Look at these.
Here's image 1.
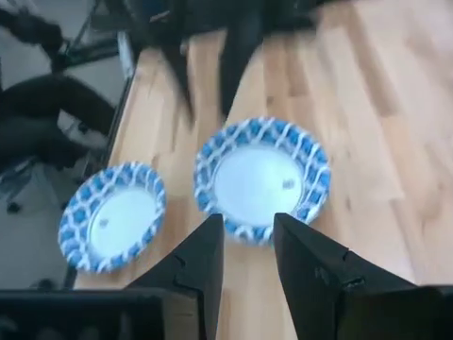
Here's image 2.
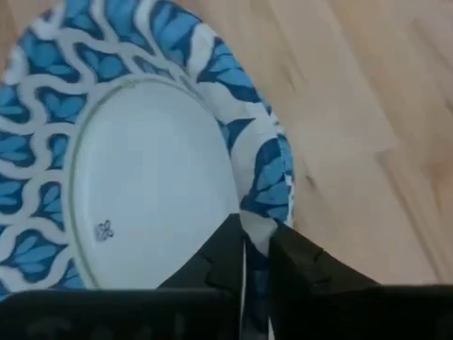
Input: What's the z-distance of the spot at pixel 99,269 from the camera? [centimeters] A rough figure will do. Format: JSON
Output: {"value_cm": 18}
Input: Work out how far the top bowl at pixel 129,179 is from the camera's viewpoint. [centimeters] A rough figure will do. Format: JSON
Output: {"value_cm": 16}
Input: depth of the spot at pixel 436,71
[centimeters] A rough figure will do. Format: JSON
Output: {"value_cm": 24}
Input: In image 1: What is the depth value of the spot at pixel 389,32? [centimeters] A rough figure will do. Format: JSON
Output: {"value_cm": 61}
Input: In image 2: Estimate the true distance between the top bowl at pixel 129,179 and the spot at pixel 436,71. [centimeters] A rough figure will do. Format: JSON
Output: {"value_cm": 24}
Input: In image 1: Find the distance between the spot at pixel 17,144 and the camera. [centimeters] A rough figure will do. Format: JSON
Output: {"value_cm": 136}
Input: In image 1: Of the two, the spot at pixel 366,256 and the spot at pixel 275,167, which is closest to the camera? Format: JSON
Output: {"value": "spot at pixel 366,256"}
